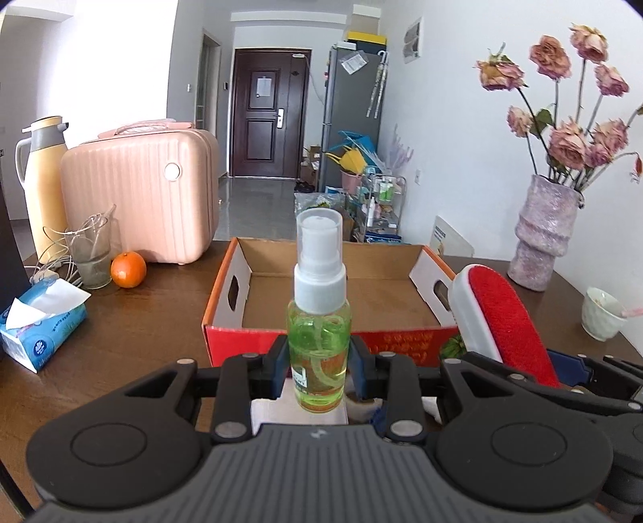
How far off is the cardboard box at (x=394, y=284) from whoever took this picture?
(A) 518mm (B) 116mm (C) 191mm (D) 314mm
A
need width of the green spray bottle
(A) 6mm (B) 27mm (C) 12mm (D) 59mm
B
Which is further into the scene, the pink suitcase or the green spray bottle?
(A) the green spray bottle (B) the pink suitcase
B
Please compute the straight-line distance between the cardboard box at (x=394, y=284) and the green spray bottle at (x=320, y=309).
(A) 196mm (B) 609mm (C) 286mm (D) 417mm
D
